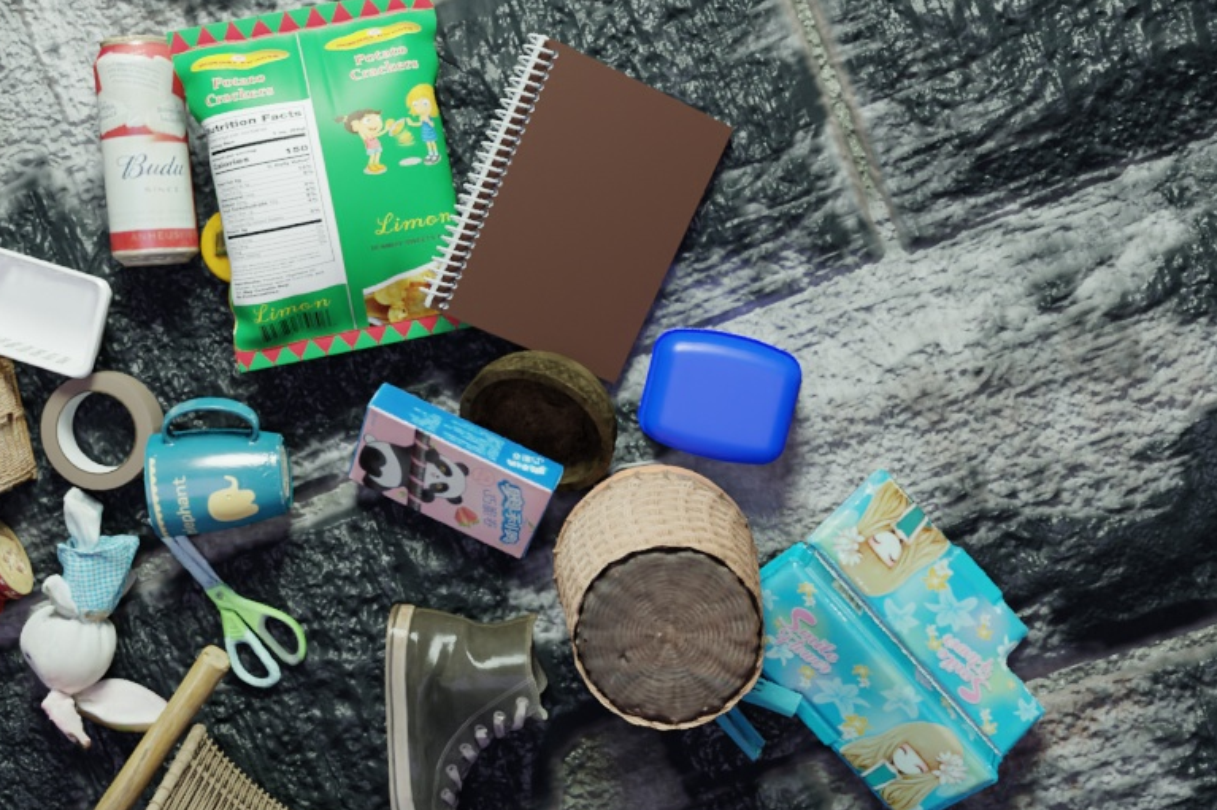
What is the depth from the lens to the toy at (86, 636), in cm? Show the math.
Edge pixels: (73, 487), (113, 729)
Actual size parallel to the image plane ≈ 19.7 cm
Size in pixels = sqrt((113 - 73)^2 + (729 - 487)^2) = 245 px
Focal length ≈ 1460 px
Distance from the camera = focal length * actual size / size in pixels = 1460 * 19.7 / 245 = 117.4 cm
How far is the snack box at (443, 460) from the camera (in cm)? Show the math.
Edge pixels: (362, 427), (545, 512)
Actual size parallel to the image plane ≈ 15.5 cm
Size in pixels = sqrt((545 - 362)^2 + (512 - 427)^2) = 202 px
Distance from the camera = focal length * actual size / size in pixels = 1460 * 15.5 / 202 = 112.0 cm
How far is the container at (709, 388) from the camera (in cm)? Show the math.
Edge pixels: (645, 378), (793, 413)
Actual size parallel to the image plane ≈ 11.4 cm
Size in pixels = sqrt((793 - 645)^2 + (413 - 378)^2) = 152 px
Distance from the camera = focal length * actual size / size in pixels = 1460 * 11.4 / 152 = 109.5 cm
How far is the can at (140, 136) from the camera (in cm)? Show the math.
Edge pixels: (134, 37), (156, 264)
Actual size parallel to the image plane ≈ 17.6 cm
Size in pixels = sqrt((156 - 134)^2 + (264 - 37)^2) = 228 px
Distance from the camera = focal length * actual size / size in pixels = 1460 * 17.6 / 228 = 112.7 cm
